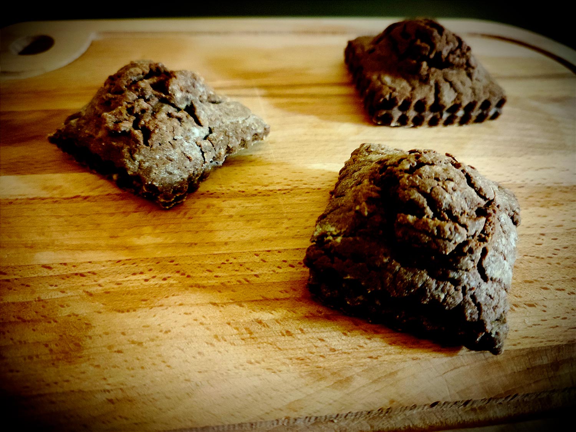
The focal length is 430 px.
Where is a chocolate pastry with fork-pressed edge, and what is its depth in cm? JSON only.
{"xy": [421, 76], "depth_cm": 17.2}
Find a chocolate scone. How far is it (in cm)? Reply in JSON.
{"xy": [158, 131], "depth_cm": 13.5}
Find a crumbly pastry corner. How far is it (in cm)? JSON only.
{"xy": [418, 247], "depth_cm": 11.3}
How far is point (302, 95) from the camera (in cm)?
18.6
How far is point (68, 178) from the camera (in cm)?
14.8
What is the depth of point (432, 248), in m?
0.112
